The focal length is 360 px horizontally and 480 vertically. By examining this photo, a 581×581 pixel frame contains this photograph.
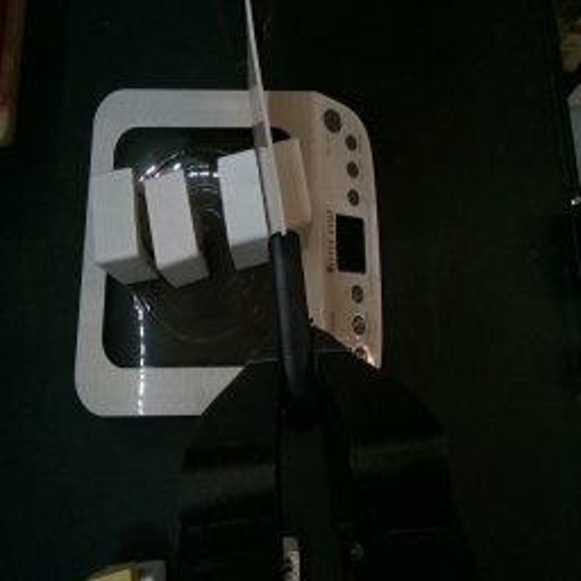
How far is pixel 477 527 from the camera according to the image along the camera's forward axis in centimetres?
20.2

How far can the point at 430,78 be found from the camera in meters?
0.243

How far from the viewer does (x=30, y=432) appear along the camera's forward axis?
19.5cm

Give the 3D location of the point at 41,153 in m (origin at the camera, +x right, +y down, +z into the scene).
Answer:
(-0.154, -0.065, 0.217)

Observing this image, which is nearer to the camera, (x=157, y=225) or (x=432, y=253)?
(x=157, y=225)

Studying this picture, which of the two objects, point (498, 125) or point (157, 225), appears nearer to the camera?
point (157, 225)

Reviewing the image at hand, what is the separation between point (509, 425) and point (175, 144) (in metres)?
0.238

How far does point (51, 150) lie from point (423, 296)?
240 millimetres

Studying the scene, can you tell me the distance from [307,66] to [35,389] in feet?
0.732

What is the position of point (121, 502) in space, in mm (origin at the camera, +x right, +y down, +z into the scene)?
(-93, 86, 193)

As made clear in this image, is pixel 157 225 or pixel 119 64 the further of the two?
pixel 119 64

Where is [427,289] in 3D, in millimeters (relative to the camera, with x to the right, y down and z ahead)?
(85, -2, 221)

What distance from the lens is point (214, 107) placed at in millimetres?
218

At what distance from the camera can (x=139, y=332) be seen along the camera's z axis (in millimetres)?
198

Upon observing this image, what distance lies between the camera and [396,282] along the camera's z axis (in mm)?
221

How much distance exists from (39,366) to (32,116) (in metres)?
0.117

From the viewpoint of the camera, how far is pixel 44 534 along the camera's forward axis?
0.189m

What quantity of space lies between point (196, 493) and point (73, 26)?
0.259 meters

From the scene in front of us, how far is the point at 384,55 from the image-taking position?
24.3 cm

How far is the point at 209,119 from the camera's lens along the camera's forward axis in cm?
21.6

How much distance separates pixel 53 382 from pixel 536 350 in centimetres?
28.8
